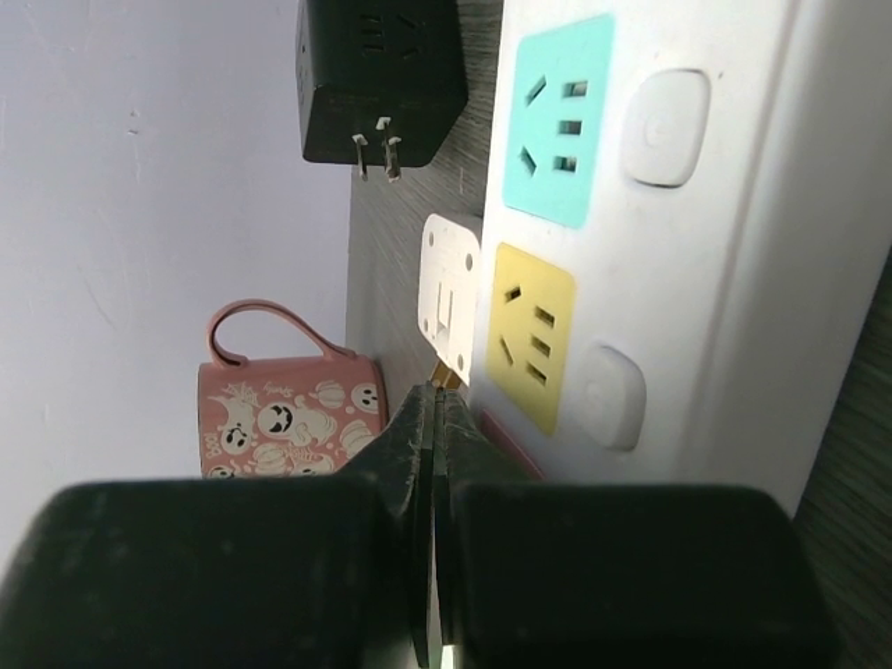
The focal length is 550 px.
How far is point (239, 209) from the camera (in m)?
0.50
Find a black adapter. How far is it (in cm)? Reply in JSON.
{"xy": [382, 84], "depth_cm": 20.2}
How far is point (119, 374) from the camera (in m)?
0.55
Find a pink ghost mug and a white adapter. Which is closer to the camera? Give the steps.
Pink ghost mug: at (286, 417), depth ≈ 34.2 cm
White adapter: at (450, 243), depth ≈ 19.5 cm
Depths: 19.5 < 34.2
Answer: white adapter
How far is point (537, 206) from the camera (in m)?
0.11
